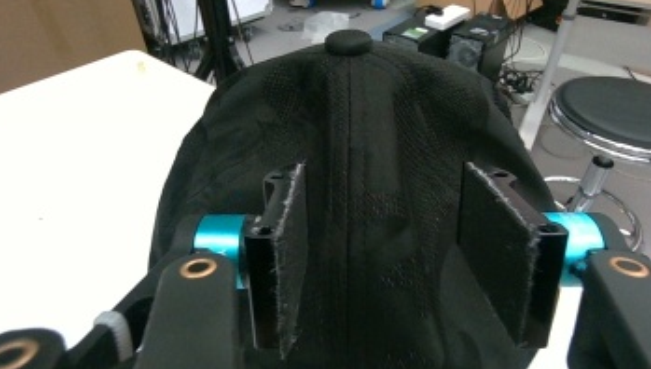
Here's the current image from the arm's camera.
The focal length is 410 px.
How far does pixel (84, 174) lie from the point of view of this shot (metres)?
about 0.51 m
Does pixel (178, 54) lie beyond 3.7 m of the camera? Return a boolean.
false
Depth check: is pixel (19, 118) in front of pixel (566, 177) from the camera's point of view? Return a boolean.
true
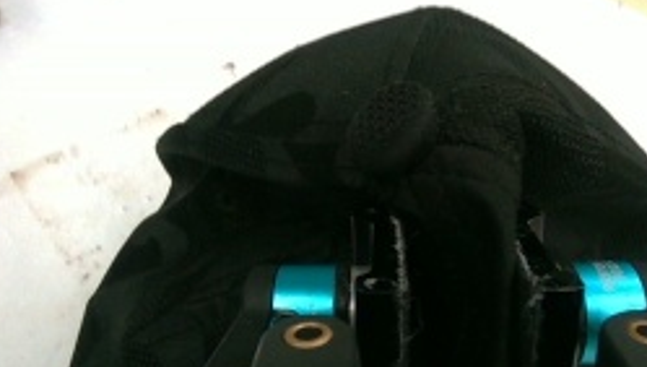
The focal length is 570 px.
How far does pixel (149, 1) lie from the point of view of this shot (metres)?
about 0.37 m
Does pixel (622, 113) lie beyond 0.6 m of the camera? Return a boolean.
false
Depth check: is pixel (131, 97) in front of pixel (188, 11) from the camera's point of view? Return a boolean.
true
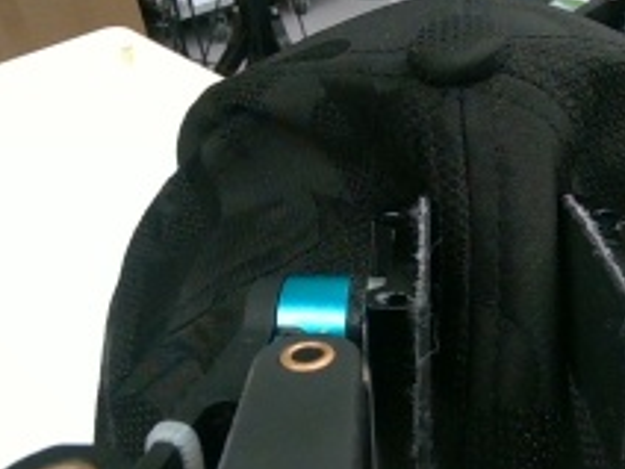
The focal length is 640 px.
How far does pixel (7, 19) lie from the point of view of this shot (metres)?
about 2.02 m
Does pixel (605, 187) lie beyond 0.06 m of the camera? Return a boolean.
true
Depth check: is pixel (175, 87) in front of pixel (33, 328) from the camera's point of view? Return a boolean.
false
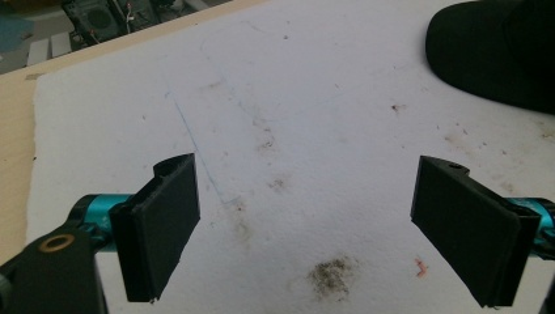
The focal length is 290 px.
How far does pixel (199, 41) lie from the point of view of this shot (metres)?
about 0.34 m
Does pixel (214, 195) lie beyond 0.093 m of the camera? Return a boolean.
true
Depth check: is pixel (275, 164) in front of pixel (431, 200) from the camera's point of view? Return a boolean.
false
